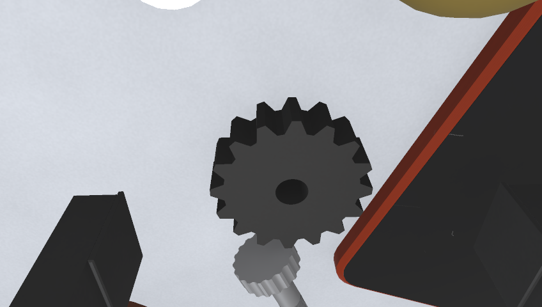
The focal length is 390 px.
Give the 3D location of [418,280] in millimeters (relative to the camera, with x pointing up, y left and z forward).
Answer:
(-41, -48, 127)

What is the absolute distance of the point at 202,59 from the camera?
0.091 meters

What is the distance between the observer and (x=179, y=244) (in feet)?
0.410

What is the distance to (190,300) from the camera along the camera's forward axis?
5.57 inches

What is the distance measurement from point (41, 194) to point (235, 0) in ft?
0.256

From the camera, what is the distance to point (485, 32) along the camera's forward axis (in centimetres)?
9.0

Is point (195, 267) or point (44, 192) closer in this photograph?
point (44, 192)

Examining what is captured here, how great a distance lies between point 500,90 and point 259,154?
57mm

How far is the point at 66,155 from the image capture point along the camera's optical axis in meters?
0.104

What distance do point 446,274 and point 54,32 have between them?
0.424 feet

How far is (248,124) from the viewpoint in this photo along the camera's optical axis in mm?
98

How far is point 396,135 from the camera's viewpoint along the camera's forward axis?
4.12 inches

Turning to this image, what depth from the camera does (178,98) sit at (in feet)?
0.315

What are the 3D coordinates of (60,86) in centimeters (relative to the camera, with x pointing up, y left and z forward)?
(1.6, 5.0, 9.3)

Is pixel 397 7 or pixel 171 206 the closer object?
pixel 397 7

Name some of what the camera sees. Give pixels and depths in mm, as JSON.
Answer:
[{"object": "bolt", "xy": [269, 271], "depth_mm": 109}, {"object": "gear", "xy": [287, 160], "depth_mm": 93}]
